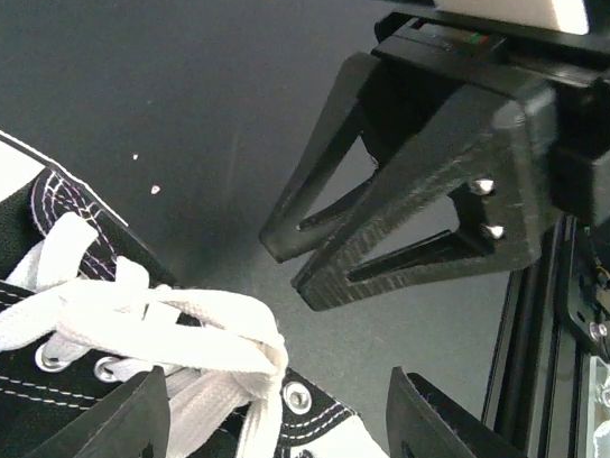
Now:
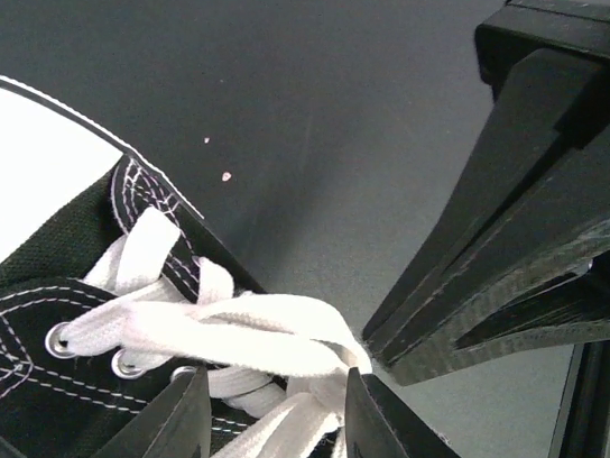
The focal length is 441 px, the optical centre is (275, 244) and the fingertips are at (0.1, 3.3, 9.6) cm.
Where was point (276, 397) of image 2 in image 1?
[192, 379]
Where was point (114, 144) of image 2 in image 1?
[37, 158]
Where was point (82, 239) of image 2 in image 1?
[3, 243]
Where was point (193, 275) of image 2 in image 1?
[110, 271]
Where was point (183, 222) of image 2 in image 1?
[105, 228]
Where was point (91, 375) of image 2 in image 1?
[15, 369]
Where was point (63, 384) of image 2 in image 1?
out of view
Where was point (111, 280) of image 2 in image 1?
[32, 279]
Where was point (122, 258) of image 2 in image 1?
[41, 259]
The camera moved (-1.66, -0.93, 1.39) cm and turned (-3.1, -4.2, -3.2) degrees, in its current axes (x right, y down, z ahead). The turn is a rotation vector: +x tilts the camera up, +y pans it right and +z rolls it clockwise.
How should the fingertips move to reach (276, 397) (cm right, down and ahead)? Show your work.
In image 1: (192, 379)
Lens distortion: small
Without the rotation = (192, 379) rotated by (3.1, 4.2, 3.2) degrees = (219, 348)
Parallax in x = 219 - 276 = -57 px
Pixels from centre = 219 - 275 = -56 px
Depth = (focal length · move right - pixels from centre · move ahead) / parallax = (441 · (-1.66) - (-56) · 1.39) / (-57) = (-732.06 - (-77.84)) / (-57) = -654.22 / (-57) = 11.5 cm
Right of the camera = (x - centre x) · depth / focal length = (276 - 275) · 11.5 / 441 = 0.0 cm
Down from the camera = (y - centre y) · depth / focal length = (397 - 244) · 11.5 / 441 = 4.0 cm
Offset = (right, down, depth) - fingertips = (0.0, 4.0, 11.5) - (0.1, 3.3, 9.6) = (-0.1, 0.7, 1.9) cm
Between the fingers? maybe
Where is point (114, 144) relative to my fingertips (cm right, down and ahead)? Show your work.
In image 1: (37, 158)
Lens distortion: small
Without the rotation = (37, 158) rotated by (3.1, 4.2, 3.2) degrees = (80, 124)
Parallax in x = 80 - 114 = -34 px
Pixels from centre = 80 - 275 = -195 px
Depth = (focal length · move right - pixels from centre · move ahead) / parallax = (441 · (-1.66) - (-195) · 1.39) / (-34) = (-732.06 - (-271.05)) / (-34) = -461.01 / (-34) = 13.6 cm
Right of the camera = (x - centre x) · depth / focal length = (114 - 275) · 13.6 / 441 = -5.0 cm
Down from the camera = (y - centre y) · depth / focal length = (144 - 244) · 13.6 / 441 = -3.1 cm
Offset = (right, down, depth) - fingertips = (-5.0, -3.1, 13.6) - (0.1, 3.3, 9.6) = (-5.1, -6.4, 4.0) cm
Between the fingers? no
